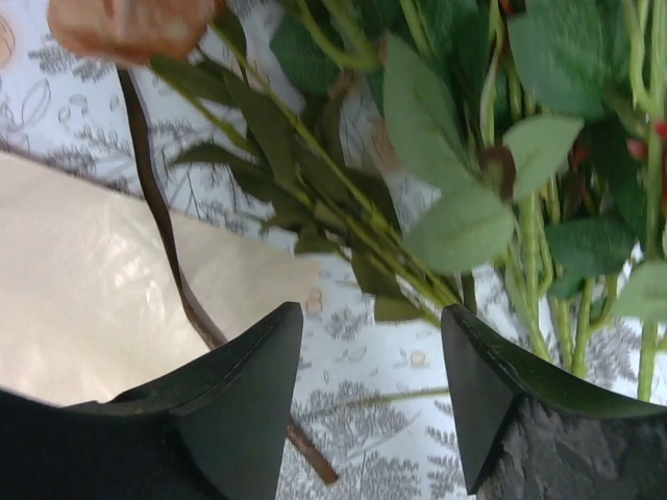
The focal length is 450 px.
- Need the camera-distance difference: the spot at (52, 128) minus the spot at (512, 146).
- 60 mm
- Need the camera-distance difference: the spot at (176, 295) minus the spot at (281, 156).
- 39 mm
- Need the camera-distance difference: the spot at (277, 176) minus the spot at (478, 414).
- 97 mm
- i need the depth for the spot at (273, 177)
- 195 mm
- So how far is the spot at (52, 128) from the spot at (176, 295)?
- 88 mm
